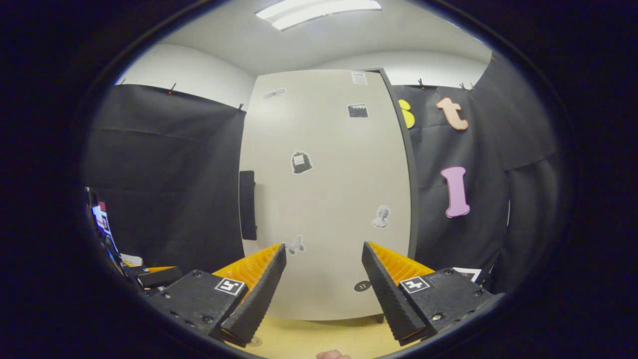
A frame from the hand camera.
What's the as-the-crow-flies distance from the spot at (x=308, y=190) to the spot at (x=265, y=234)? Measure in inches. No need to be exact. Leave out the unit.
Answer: 5
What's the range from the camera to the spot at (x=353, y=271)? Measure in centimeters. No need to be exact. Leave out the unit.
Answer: 28
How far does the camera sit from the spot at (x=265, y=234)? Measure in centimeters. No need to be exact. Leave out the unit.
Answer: 29
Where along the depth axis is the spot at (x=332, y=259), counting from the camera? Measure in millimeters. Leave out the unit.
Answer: 283
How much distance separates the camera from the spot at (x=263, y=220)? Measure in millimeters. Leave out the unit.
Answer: 295
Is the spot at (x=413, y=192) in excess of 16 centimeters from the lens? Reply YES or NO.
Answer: YES.
